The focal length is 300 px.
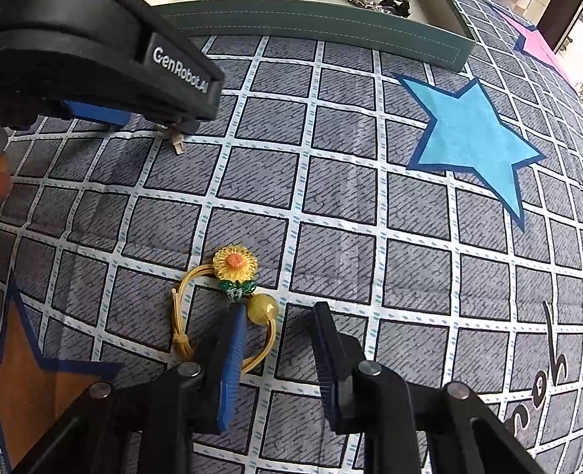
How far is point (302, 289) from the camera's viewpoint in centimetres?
13.3

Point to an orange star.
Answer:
(27, 382)

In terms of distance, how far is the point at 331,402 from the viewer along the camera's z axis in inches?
2.58

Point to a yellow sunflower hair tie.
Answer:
[231,295]

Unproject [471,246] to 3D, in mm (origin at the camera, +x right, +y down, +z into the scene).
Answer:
(99, 5, 143)

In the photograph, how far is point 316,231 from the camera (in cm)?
14.2

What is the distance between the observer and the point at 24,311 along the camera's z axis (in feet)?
0.396

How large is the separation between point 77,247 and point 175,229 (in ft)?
0.206

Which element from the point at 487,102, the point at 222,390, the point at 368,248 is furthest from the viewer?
the point at 487,102

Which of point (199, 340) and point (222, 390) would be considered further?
point (199, 340)

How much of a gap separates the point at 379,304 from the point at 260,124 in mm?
117

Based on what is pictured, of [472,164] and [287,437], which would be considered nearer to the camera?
[287,437]

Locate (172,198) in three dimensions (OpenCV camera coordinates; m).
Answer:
(-0.062, -0.020, 0.146)

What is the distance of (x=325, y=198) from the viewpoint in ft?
0.490

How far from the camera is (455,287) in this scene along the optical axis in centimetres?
13.5

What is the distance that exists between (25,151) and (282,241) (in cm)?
21.9

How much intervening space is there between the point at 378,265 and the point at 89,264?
0.486 feet

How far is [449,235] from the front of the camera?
144 mm

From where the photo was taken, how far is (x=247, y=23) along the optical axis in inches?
7.30
